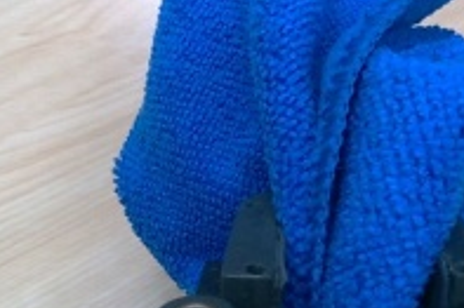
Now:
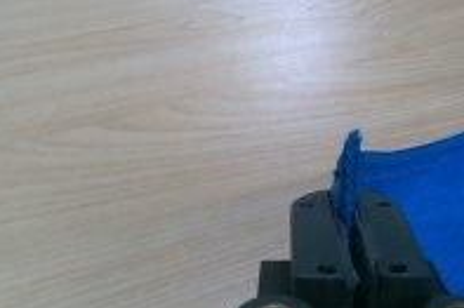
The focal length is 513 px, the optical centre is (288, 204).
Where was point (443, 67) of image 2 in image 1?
hidden
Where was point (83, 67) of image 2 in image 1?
out of view
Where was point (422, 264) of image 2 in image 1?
on the gripper
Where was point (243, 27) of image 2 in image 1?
out of view
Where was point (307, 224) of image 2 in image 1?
on the gripper
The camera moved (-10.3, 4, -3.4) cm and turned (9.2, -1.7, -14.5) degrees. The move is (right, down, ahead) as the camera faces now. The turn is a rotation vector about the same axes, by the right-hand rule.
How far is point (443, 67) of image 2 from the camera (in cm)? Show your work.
Same point in image 1: hidden, so can't triangulate
Estimated depth ≈ 25.8 cm
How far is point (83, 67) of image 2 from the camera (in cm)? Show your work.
Same point in image 1: out of view, so can't triangulate
Estimated depth ≈ 21.8 cm
